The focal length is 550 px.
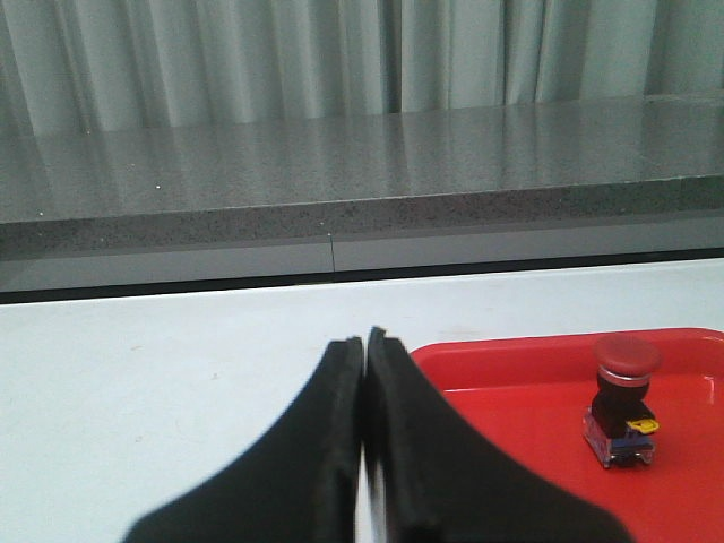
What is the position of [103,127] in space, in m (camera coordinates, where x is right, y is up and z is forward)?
(-0.526, 0.241, 1.132)

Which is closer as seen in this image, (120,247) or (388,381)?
(388,381)

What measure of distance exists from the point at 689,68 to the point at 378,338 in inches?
49.36

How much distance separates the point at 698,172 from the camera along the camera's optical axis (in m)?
0.602

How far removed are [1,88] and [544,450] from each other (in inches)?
46.58

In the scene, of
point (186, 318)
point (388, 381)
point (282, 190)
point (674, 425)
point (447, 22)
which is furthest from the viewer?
point (447, 22)

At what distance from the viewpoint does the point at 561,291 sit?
0.583m

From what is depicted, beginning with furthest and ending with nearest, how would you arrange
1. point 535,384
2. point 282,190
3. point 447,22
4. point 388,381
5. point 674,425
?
point 447,22 → point 282,190 → point 535,384 → point 674,425 → point 388,381

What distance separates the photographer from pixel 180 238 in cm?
62.3

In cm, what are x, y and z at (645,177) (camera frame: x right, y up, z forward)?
(30.5, 7.5, 60.3)

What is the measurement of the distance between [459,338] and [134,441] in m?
0.281

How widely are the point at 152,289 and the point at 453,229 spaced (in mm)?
358

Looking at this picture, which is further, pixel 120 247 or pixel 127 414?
pixel 120 247

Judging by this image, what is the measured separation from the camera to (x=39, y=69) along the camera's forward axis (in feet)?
3.470

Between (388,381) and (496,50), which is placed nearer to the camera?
(388,381)

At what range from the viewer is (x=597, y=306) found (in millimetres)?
547

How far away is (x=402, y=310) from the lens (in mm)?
567

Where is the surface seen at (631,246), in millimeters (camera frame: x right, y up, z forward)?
(304, 0, 631)

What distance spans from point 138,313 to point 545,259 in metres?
0.457

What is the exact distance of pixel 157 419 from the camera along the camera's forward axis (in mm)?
435

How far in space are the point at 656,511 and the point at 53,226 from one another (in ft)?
2.023

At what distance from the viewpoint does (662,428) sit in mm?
383

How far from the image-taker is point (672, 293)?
0.560 metres
